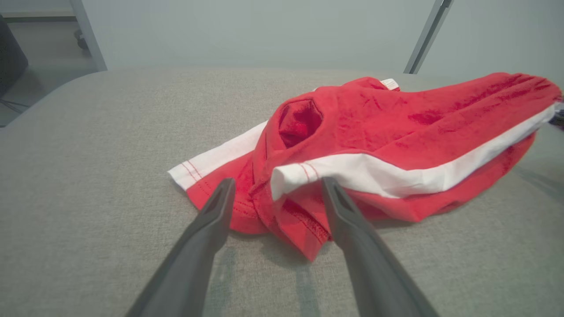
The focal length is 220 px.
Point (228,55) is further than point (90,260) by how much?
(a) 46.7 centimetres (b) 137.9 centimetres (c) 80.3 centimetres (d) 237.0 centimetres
(a)
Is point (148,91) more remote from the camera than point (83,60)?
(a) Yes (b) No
(b)
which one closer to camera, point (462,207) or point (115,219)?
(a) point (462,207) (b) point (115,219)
(b)
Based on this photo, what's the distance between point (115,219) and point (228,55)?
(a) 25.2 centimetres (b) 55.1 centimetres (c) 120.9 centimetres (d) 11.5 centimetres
(b)
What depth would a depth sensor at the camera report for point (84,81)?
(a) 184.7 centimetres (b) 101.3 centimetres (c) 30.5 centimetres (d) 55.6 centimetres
(c)
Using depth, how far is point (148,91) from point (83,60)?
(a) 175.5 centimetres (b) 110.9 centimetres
(a)
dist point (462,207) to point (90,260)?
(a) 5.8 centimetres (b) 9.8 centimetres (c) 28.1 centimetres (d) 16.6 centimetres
(c)
